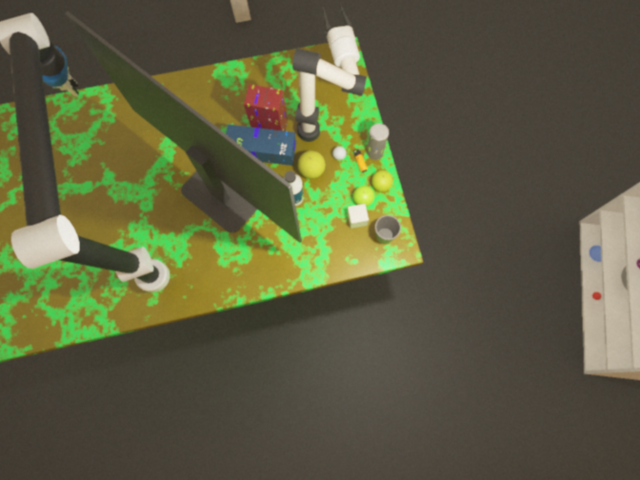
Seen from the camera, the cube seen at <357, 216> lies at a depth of 1.40 meters.
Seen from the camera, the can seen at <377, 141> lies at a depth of 1.38 meters.
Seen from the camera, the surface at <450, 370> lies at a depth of 2.23 meters.
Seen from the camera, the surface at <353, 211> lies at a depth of 1.40 meters.
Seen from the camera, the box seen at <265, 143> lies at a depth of 1.44 meters.
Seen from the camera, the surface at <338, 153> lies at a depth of 1.47 meters.
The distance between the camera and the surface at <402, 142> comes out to 2.55 meters.
